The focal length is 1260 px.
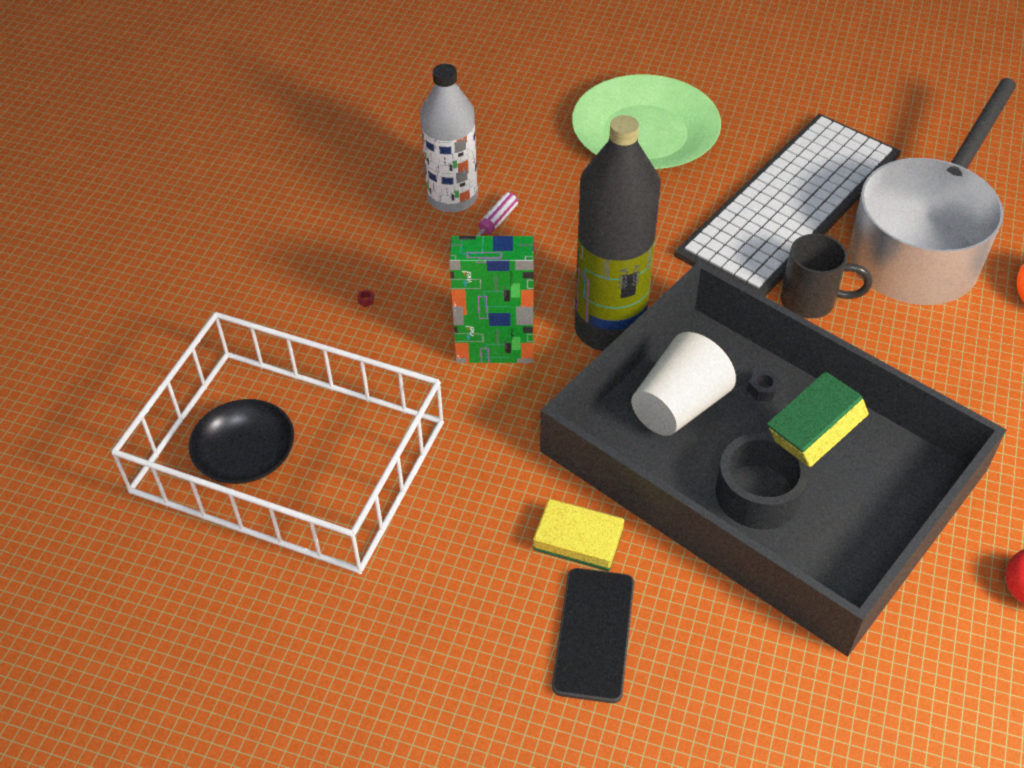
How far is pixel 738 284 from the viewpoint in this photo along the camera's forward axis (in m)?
1.493

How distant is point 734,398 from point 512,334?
10.64 inches

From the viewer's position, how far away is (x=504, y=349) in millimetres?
1498

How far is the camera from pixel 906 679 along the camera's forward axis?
49.17 inches

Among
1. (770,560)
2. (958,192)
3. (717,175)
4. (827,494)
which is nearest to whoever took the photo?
(770,560)

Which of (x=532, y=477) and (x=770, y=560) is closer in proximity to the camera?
(x=770, y=560)

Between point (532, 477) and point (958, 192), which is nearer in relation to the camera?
point (532, 477)

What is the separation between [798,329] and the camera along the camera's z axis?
146.2 centimetres

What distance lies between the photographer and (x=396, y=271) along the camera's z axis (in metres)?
1.618

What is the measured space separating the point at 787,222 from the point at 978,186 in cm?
23.8

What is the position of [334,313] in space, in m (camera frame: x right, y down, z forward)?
(-0.221, -0.088, 1.573)

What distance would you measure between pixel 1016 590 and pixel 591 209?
0.589 meters

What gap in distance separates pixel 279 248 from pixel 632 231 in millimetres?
513

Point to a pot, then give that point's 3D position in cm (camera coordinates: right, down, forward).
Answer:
[930,220], at (55.1, -21.5, 166.2)

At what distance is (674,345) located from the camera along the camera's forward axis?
1.430m

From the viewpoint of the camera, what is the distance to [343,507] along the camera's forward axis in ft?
4.550

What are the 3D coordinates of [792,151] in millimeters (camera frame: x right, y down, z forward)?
(386, -320, 1734)

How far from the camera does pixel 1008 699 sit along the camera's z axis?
1234 millimetres
